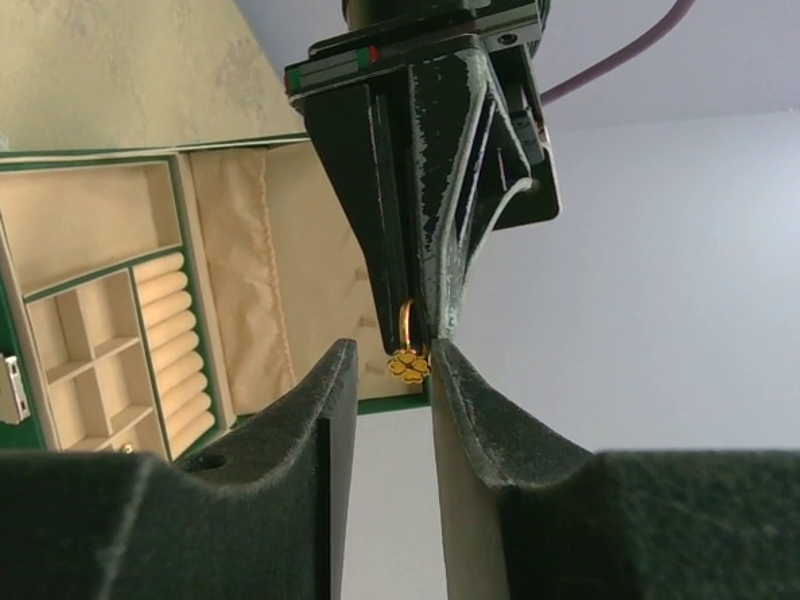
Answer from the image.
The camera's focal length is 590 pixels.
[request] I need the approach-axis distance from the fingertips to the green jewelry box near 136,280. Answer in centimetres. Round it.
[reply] 16 cm.
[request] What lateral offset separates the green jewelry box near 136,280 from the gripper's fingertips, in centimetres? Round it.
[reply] 17 cm to the left.
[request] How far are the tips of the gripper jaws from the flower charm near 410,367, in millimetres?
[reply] 7 mm.
